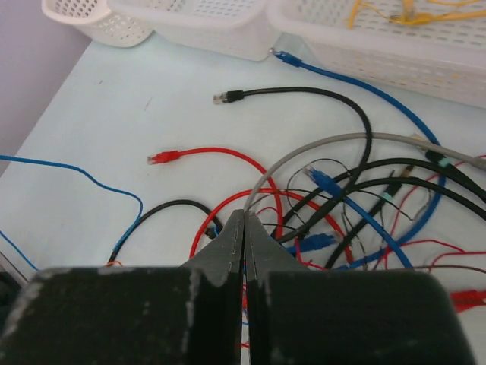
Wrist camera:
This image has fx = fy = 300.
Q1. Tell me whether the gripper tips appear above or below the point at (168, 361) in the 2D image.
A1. The gripper tips appear above the point at (168, 361) in the 2D image.

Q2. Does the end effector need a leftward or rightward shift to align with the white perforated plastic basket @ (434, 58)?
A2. With the gripper as reference, the white perforated plastic basket @ (434, 58) sits to the right.

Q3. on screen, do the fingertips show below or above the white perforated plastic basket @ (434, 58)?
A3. In the photo, the fingertips are below the white perforated plastic basket @ (434, 58).

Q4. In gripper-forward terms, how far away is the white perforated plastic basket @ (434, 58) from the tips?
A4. The along-axis distance from the fingertips to the white perforated plastic basket @ (434, 58) works out to 121 mm.

